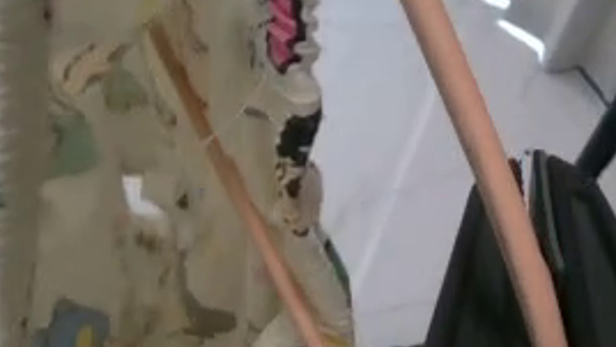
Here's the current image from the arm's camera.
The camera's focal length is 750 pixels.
Q: Need depth of the point at [495, 5] from the camera.
[A] 2.04 m
[B] 16.79 m
[C] 8.31 m
[D] 4.11 m
A: A
Q: Please tell me the depth of the point at [396, 196] as seen from the camera.
[A] 1.51 m
[B] 2.38 m
A: A
Q: Estimate how far from the lens the point at [575, 90] is.
[A] 1.05 m
[B] 1.85 m
[C] 3.27 m
[D] 0.59 m
A: B
Q: How much distance separates the camera from the point at [541, 5]?
[A] 1.22 m
[B] 1.90 m
A: B
Q: Does the gap between the lens and the point at [552, 122] exceed 3.6 m?
[A] Yes
[B] No
A: B
